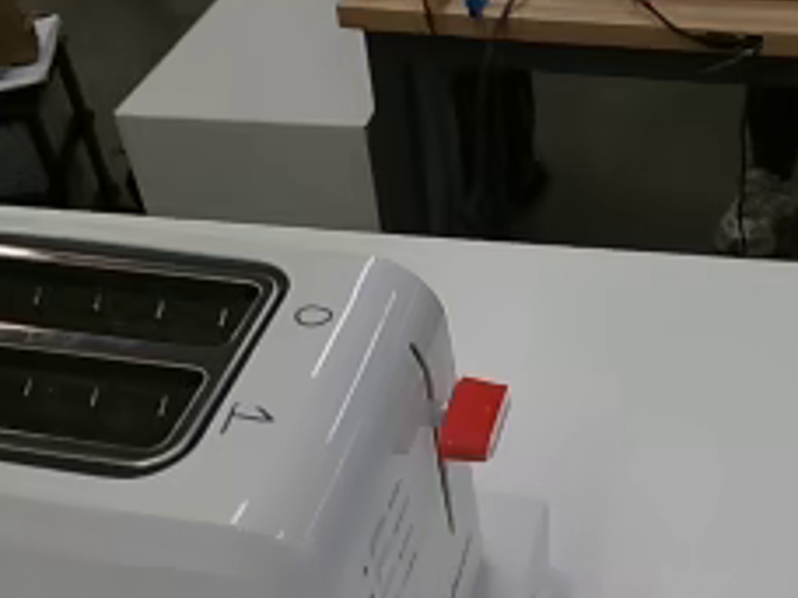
(1) hey which is further back, the lever or the toaster
Solution: lever
(2) Set the gripper width for the lever: how wide is it in mm? Number only.
Solution: 23
